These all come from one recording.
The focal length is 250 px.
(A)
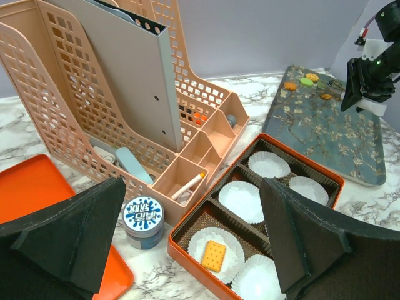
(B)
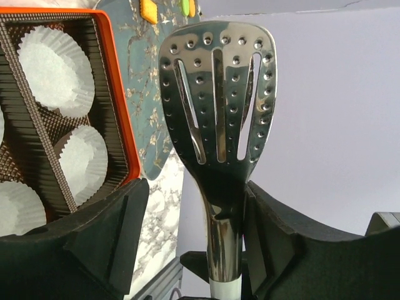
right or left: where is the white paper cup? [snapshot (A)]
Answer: right
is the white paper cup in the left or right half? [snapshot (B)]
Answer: left
